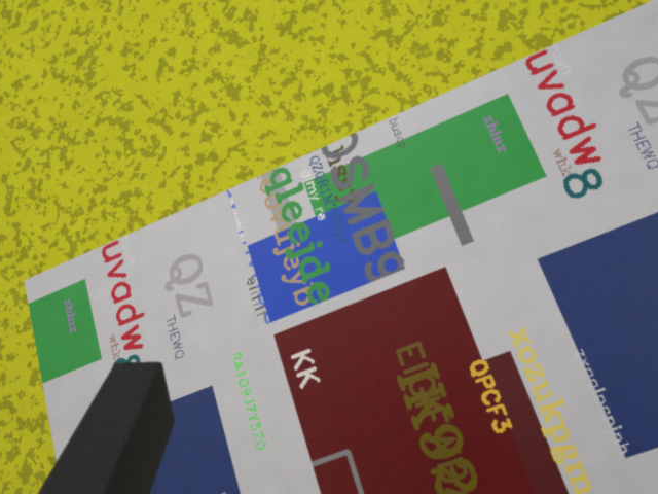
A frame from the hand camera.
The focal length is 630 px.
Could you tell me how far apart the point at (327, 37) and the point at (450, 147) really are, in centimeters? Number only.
7.2
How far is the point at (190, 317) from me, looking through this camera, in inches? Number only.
9.9
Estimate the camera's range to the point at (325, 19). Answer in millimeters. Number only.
262
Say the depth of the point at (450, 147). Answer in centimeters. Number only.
23.3
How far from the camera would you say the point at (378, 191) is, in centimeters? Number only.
23.8
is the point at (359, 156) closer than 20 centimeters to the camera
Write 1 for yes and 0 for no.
0
